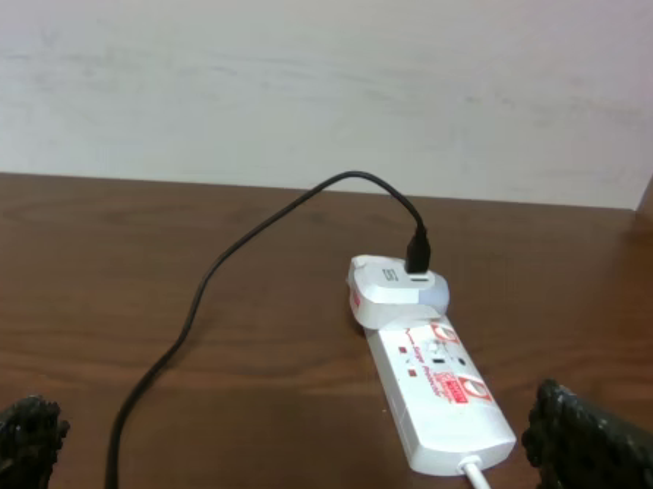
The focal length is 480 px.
To center on the power strip, the arm must translate right.
Projected onto the approach axis, the distance from the fingertips to the power strip comes to 14 cm.
